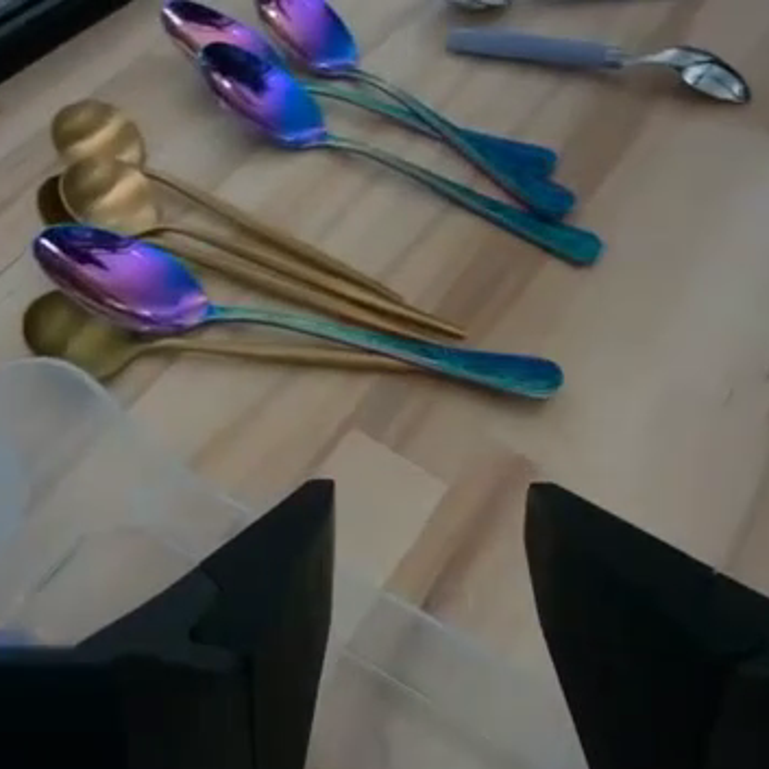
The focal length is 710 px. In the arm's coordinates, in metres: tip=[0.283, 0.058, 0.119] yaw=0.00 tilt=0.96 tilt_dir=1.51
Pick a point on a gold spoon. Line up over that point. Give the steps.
Gold spoon: at (94, 131)
Going straight down, the gripper lands at: (377, 701)
Error right in the image ≈ -0.127 m
Error up in the image ≈ 0.227 m
Image right, in the arm's axes = (cos(yaw), sin(yaw)) = (cos(0.00), sin(0.00)) = (1.000, 0.000)
Image up, in the arm's axes = (-sin(yaw), cos(yaw)) = (0.000, 1.000)
Move = error right · image right + error up · image up = -0.127 · (1.000, 0.000) + 0.227 · (0.000, 1.000) = (-0.127, 0.227) m
Goal = tip + move = (0.283, 0.058) + (-0.127, 0.227) = (0.156, 0.285) m
Distance to move = √((-0.127)² + 0.227²) = 0.260 m
Lined up before the move (within 0.02 m)? 0.260 ≥ 0.02, so no
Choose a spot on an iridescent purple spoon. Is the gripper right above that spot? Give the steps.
Iridescent purple spoon: at (258, 90)
Going straight down, the gripper lands at: (377, 701)
Error right in the image ≈ -0.057 m
Error up in the image ≈ 0.251 m
Image right, in the arm's axes = (cos(yaw), sin(yaw)) = (cos(0.00), sin(0.00)) = (1.000, 0.000)
Image up, in the arm's axes = (-sin(yaw), cos(yaw)) = (0.000, 1.000)
Move = error right · image right + error up · image up = -0.057 · (1.000, 0.000) + 0.251 · (0.000, 1.000) = (-0.057, 0.251) m
Goal = tip + move = (0.283, 0.058) + (-0.057, 0.251) = (0.226, 0.309) m
Distance to move = √((-0.057)² + 0.251²) = 0.257 m
Lined up (within 0.02 m)? 0.257 ≥ 0.02, so no
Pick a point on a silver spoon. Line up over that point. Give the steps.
Silver spoon: at (704, 72)
Going straight down, the gripper lands at: (377, 701)
Error right in the image ≈ 0.176 m
Error up in the image ≈ 0.315 m
Image right, in the arm's axes = (cos(yaw), sin(yaw)) = (cos(0.00), sin(0.00)) = (1.000, 0.000)
Image up, in the arm's axes = (-sin(yaw), cos(yaw)) = (0.000, 1.000)
Move = error right · image right + error up · image up = 0.176 · (1.000, 0.000) + 0.315 · (0.000, 1.000) = (0.176, 0.315) m
Goal = tip + move = (0.283, 0.058) + (0.176, 0.315) = (0.459, 0.373) m
Distance to move = √(0.176² + 0.315²) = 0.361 m
Lined up before the move (within 0.02 m)? 0.361 ≥ 0.02, so no
